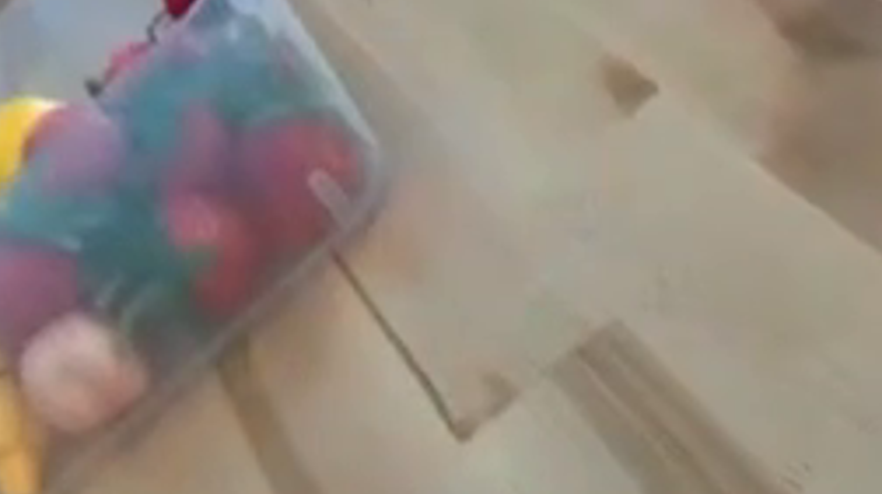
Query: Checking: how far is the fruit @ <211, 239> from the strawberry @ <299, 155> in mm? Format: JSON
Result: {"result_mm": 30}
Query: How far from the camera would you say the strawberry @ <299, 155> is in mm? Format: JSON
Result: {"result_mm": 287}
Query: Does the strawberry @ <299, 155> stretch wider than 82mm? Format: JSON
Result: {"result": false}
